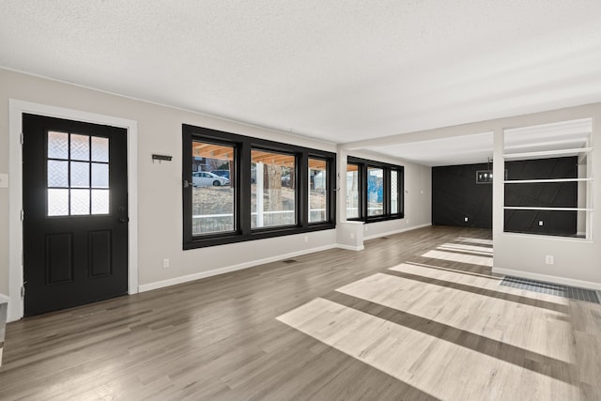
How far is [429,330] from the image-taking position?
2619 millimetres

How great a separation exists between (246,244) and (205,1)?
3751mm

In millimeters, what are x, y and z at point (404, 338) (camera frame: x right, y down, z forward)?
(904, 1203, 2461)

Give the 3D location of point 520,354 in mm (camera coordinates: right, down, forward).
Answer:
(1717, 1201, 2201)

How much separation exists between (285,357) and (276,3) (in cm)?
251

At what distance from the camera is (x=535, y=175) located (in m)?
8.98

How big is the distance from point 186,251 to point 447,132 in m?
4.76

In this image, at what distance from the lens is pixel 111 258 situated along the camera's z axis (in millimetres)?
3461

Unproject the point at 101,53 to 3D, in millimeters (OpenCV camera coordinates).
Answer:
(-1735, -1280, 2467)

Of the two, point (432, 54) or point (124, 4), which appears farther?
point (432, 54)

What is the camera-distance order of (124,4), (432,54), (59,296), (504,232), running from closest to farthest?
(124,4) < (432,54) < (59,296) < (504,232)

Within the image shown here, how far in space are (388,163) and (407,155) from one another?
0.60 metres

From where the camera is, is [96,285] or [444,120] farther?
[444,120]

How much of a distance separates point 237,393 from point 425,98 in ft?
11.9

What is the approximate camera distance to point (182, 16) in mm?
1951

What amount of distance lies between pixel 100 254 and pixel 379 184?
24.6 ft

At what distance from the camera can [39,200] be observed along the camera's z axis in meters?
2.98

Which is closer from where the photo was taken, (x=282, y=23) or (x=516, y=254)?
(x=282, y=23)

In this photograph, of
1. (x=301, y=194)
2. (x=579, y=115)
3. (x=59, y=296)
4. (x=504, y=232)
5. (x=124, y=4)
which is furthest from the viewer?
(x=301, y=194)

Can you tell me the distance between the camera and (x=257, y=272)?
4.60m

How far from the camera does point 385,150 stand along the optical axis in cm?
767

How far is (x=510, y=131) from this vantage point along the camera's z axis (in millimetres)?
5074

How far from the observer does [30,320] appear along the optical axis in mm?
2834
